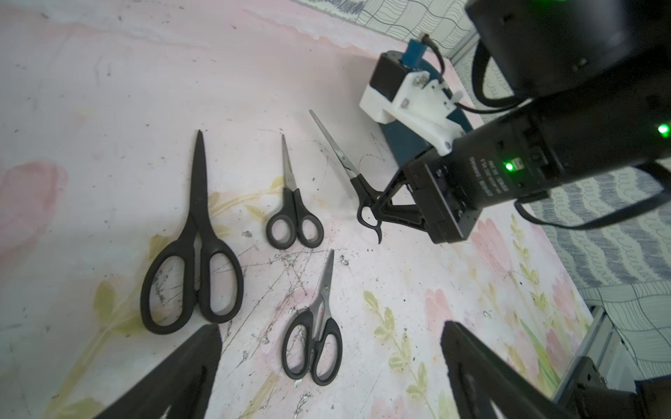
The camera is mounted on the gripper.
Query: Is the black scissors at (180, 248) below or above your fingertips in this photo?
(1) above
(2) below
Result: (1) above
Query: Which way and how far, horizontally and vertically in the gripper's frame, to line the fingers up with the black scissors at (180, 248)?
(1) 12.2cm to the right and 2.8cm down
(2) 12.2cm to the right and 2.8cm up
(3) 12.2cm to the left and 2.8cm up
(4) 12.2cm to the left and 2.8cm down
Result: (4) 12.2cm to the left and 2.8cm down
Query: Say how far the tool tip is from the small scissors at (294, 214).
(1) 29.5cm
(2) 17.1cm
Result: (2) 17.1cm
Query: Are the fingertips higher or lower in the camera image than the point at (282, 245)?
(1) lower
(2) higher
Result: (1) lower
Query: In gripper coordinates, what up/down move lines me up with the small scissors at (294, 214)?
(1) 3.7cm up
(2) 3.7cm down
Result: (2) 3.7cm down
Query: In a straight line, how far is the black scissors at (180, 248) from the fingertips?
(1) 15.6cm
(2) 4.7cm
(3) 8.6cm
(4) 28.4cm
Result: (1) 15.6cm
